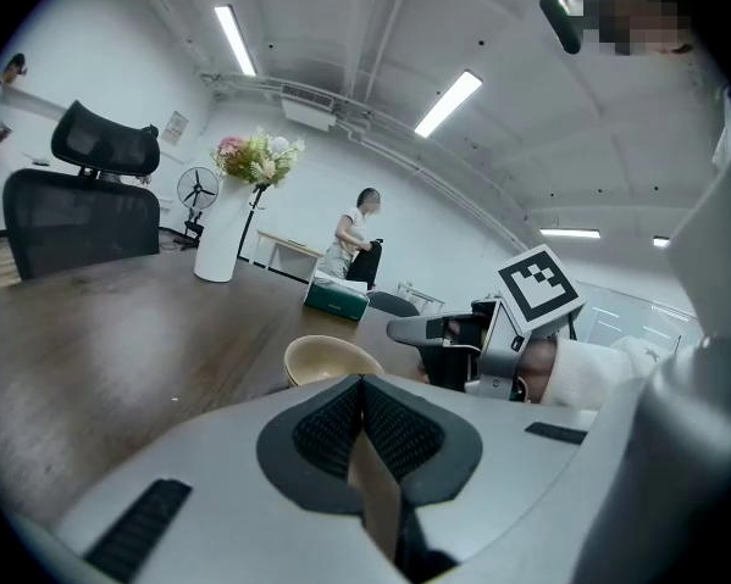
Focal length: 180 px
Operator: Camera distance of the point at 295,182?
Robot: I'd estimate 268 centimetres.
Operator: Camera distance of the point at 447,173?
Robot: I'd estimate 294 centimetres.
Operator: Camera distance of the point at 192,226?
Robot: I'd estimate 202 centimetres.
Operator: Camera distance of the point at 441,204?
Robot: I'd estimate 324 centimetres.
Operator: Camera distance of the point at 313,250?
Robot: I'd estimate 228 centimetres.
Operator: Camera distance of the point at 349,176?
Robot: I'd estimate 283 centimetres.
